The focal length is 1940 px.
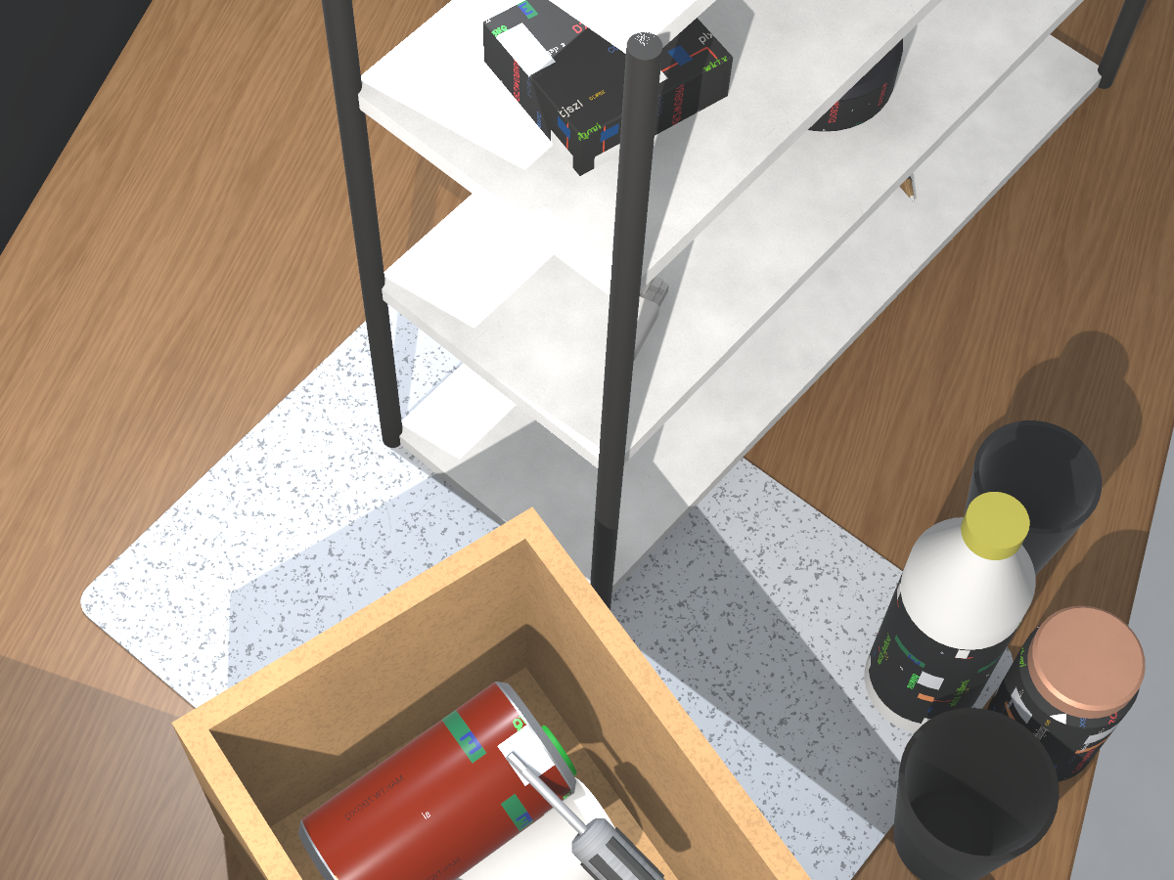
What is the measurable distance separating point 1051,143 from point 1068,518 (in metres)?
0.311

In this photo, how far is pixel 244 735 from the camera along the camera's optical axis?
3.033ft

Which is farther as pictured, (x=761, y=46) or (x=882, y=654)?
(x=882, y=654)

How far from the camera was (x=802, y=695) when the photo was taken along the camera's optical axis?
1091 mm

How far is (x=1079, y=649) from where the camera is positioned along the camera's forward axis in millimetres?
989

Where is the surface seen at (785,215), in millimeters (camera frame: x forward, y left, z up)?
(1039, -106, 120)

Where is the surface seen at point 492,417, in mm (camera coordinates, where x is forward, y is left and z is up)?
(1158, 56, 14)

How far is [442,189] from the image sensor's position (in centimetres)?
125.3

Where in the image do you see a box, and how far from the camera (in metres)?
(590, 77), 0.842 metres

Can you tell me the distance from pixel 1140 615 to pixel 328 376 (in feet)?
3.777

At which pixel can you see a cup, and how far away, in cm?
(971, 795), 105.7 cm

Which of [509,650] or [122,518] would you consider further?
[122,518]

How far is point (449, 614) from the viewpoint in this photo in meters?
0.962

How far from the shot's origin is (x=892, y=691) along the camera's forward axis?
3.458 ft

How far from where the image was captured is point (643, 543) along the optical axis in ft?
3.679

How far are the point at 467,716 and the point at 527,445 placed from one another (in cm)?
26.1

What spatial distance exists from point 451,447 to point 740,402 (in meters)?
0.175

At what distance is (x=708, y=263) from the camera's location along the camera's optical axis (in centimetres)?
102.3

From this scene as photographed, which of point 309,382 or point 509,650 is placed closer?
point 509,650
